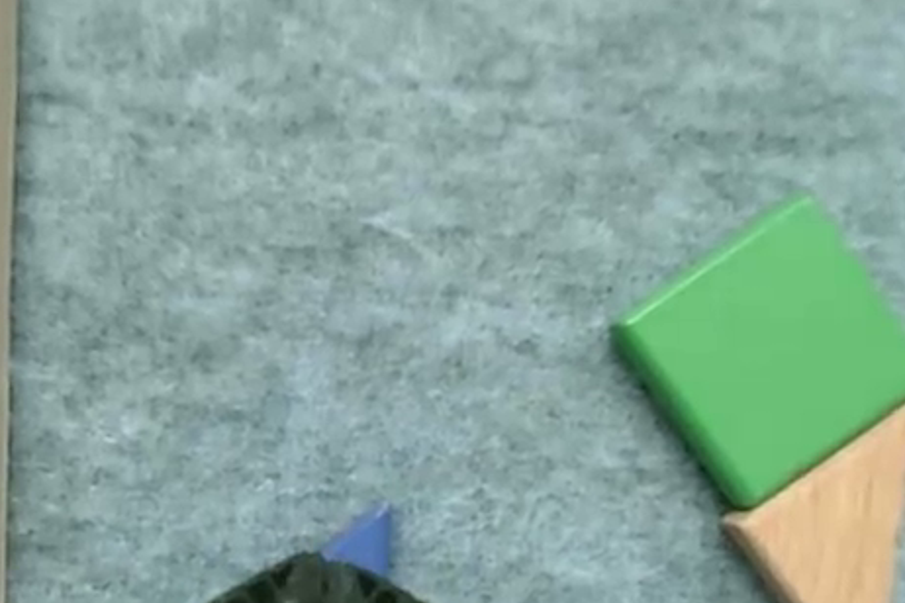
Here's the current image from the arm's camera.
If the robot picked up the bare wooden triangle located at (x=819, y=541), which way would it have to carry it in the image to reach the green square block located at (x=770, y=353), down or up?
Up.
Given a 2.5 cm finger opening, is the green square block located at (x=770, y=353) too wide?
Yes.
